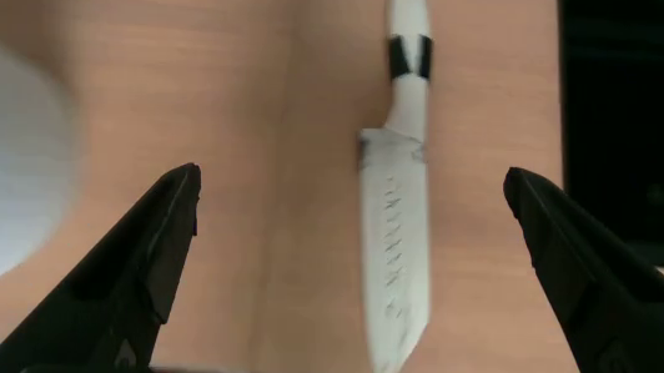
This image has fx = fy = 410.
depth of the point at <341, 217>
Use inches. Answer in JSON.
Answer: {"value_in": 11.1}
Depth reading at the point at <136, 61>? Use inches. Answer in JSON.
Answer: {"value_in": 12.1}
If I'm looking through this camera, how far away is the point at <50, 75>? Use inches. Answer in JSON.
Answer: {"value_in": 12.0}
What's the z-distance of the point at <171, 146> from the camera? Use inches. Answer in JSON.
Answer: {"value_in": 11.5}
